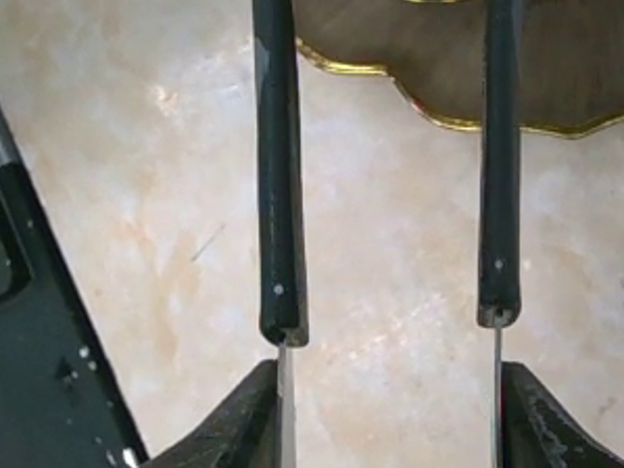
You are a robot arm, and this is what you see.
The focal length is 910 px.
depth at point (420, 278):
323 mm
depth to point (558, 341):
306 mm
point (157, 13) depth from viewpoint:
359 mm
